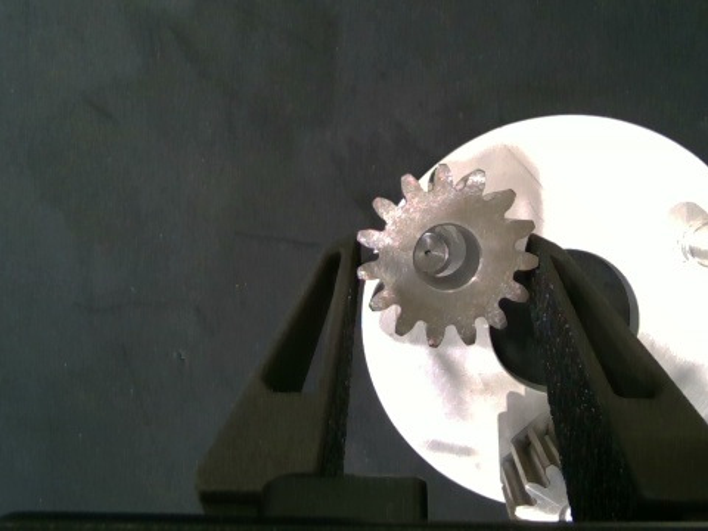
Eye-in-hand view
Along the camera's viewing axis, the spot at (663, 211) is 14.6 cm out.
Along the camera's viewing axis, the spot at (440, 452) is 16.7 cm out.
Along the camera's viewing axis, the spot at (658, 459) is 6.3 cm out.
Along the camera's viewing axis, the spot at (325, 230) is 16.9 cm out.
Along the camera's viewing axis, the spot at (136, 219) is 17.7 cm out.
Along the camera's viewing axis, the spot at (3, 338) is 19.0 cm out.
